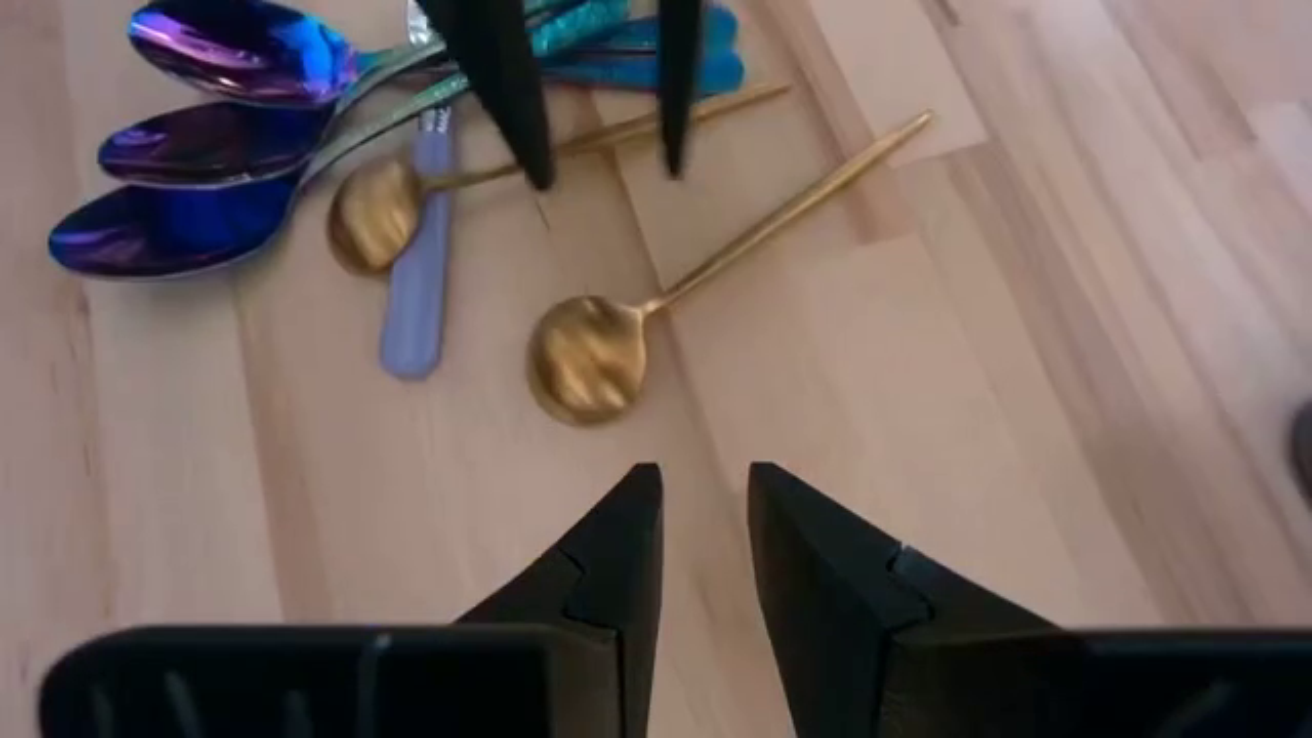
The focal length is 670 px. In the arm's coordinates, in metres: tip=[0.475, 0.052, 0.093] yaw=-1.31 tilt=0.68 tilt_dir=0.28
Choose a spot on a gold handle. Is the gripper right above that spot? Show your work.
Gold handle: pixel (841, 177)
Where the gripper would land: (691, 534)
Gap right in the image ≈ 0.055 m
Gap up in the image ≈ 0.124 m
Image right, in the arm's axes = (cos(yaw), sin(yaw)) = (cos(-1.31), sin(-1.31)) = (0.258, -0.966)
Image up, in the arm's axes = (-sin(yaw), cos(yaw)) = (0.966, 0.258)
Move = gap right · image right + gap up · image up = 0.055 · (0.258, -0.966) + 0.124 · (0.966, 0.258) = (0.134, -0.021) m
Goal = tip + move = (0.475, 0.052) + (0.134, -0.021) = (0.609, 0.031) m
Distance to move = √(0.134² + (-0.021)²) = 0.136 m
Lined up (within 0.02 m)? 0.136 ≥ 0.02, so no
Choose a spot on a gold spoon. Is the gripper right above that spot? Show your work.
Gold spoon: pixel (589, 339)
Where the gripper would land: (691, 534)
Gap right in the image ≈ -0.032 m
Gap up in the image ≈ 0.059 m
Image right, in the arm's axes = (cos(yaw), sin(yaw)) = (cos(-1.31), sin(-1.31)) = (0.258, -0.966)
Image up, in the arm's axes = (-sin(yaw), cos(yaw)) = (0.966, 0.258)
Move = gap right · image right + gap up · image up = -0.032 · (0.258, -0.966) + 0.059 · (0.966, 0.258) = (0.049, 0.046) m
Goal = tip + move = (0.475, 0.052) + (0.049, 0.046) = (0.524, 0.098) m
Distance to move = √(0.049² + 0.046²) = 0.067 m
Lined up (within 0.02 m)? 0.067 ≥ 0.02, so no
